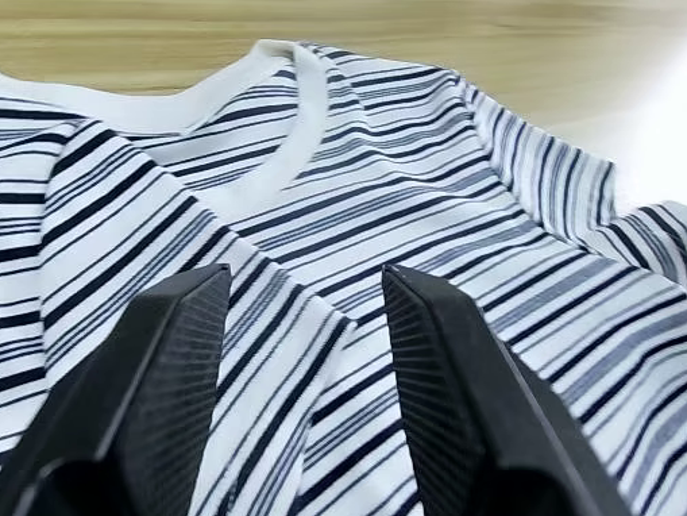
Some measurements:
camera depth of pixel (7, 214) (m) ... 0.134
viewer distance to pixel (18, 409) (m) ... 0.110
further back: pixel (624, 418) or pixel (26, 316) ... pixel (624, 418)
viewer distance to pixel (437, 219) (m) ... 0.205
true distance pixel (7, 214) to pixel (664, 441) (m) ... 0.269
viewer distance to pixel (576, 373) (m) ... 0.181
